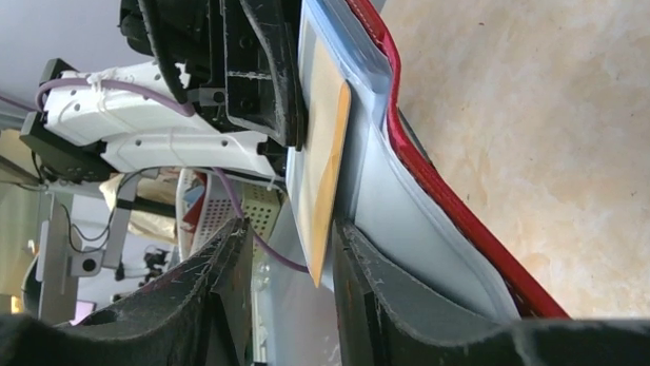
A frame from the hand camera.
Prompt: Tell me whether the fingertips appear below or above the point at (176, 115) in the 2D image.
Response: below

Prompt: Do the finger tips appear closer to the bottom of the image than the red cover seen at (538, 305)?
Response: nope

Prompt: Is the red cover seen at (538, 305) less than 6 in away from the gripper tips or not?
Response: yep

